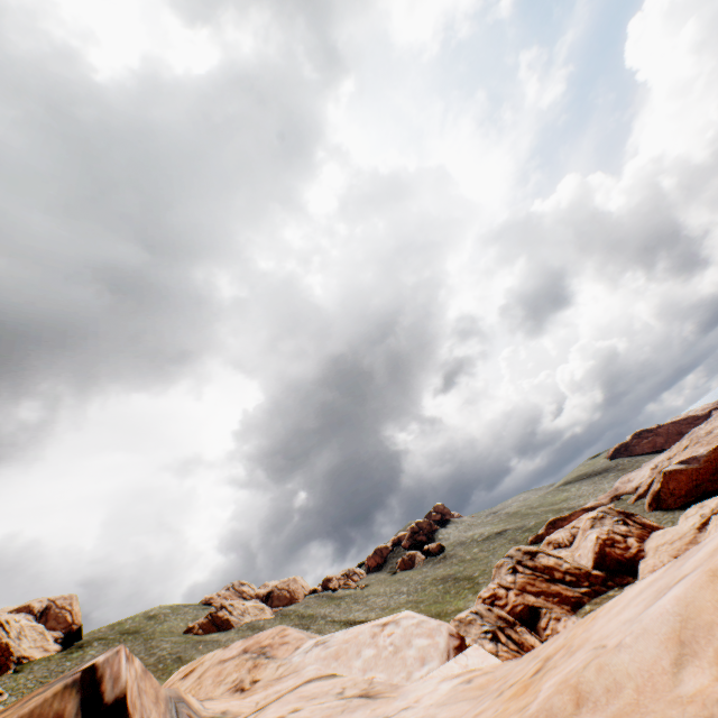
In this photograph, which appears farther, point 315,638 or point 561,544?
point 561,544

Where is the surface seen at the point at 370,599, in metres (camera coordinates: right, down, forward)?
(2.43, 49.56, 73.94)

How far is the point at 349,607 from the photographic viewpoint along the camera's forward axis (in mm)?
71875

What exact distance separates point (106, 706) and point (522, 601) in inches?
1925

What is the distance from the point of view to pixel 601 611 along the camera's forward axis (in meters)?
4.13

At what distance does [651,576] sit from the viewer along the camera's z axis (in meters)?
3.82

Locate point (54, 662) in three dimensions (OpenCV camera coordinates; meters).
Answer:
(-55.52, 55.32, 65.44)

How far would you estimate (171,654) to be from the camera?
6481 cm

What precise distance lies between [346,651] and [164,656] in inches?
2736

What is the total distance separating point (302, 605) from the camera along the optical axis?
3127 inches

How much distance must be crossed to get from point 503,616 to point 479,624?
449 cm

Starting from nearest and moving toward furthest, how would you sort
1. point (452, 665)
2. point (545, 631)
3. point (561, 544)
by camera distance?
point (452, 665) → point (545, 631) → point (561, 544)

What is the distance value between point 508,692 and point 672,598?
2450 millimetres

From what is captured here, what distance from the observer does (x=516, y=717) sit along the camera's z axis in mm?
2900

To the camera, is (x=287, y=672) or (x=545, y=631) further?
(x=545, y=631)

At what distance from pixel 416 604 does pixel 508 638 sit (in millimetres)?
33339

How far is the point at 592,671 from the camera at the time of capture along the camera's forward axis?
2.60 m

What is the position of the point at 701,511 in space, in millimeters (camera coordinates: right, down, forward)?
(43558, 19319, 45625)

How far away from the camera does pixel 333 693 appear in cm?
701

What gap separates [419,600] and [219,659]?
181 feet

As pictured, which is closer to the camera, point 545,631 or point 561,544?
point 545,631

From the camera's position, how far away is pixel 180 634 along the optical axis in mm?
75750

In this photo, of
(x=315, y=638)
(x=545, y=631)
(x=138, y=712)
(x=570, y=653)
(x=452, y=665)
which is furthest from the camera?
(x=545, y=631)
